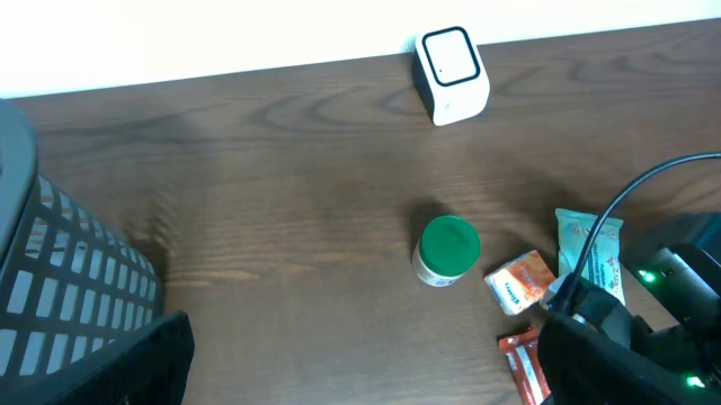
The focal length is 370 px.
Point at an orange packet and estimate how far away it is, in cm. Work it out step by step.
Location: (519, 281)
Edges: (496, 298), (546, 267)
Apparent span = √((546 - 496)² + (298 - 267)²) = 59 px
Actual span ≈ 7.3 cm
Distance from the camera = focal length × actual span / apparent span = 370 × 7.3 / 59 = 45.8 cm
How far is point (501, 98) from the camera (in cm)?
59.6
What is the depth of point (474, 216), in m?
0.511
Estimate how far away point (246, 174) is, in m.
0.536
